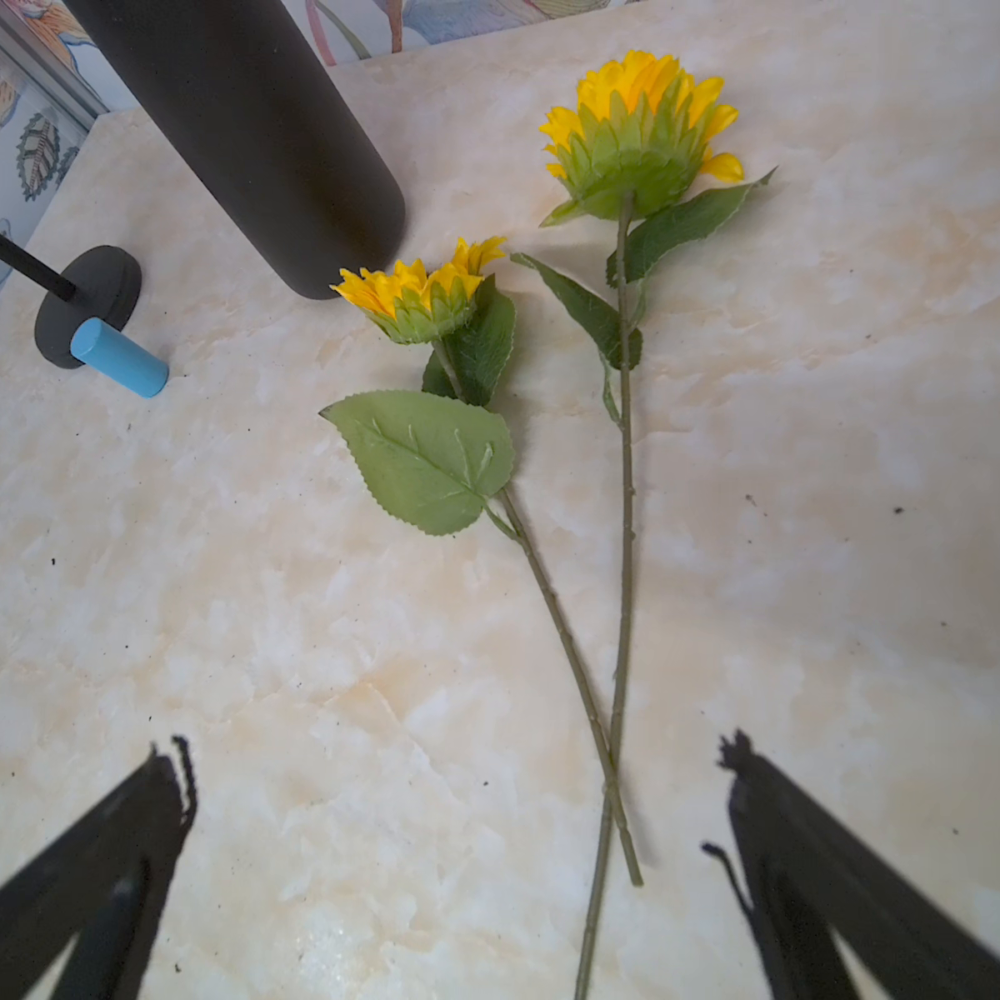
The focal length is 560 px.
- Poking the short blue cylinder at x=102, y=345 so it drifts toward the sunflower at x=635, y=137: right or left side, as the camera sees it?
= left
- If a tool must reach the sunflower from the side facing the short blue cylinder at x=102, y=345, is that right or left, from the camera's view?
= left
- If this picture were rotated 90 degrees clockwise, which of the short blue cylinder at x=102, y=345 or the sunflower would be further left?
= the short blue cylinder
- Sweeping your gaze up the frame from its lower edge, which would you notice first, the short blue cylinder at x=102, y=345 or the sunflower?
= the short blue cylinder
